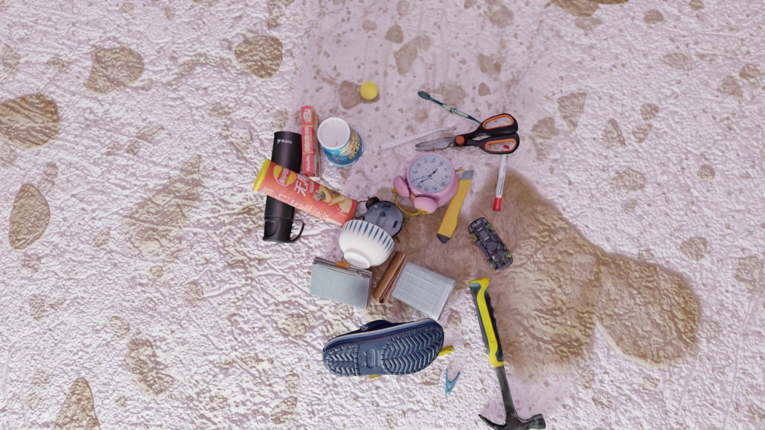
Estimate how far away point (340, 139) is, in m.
1.145
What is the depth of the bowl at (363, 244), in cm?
114.6
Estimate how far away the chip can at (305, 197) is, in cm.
116.2
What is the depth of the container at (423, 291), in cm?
114.4
